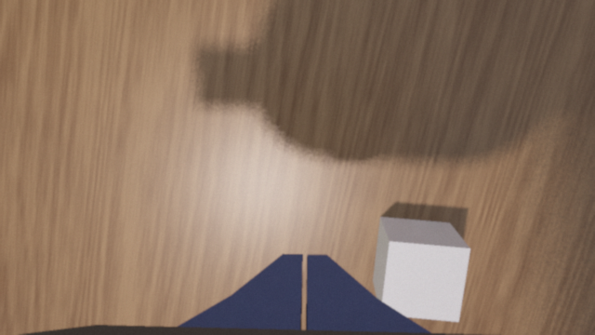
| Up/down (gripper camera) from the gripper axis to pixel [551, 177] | up |
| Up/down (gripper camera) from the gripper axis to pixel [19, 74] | up |
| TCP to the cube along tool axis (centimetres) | 6 |
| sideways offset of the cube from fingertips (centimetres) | right 4 |
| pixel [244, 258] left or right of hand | left |
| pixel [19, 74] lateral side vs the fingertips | left |
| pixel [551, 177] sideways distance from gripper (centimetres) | right 11 |
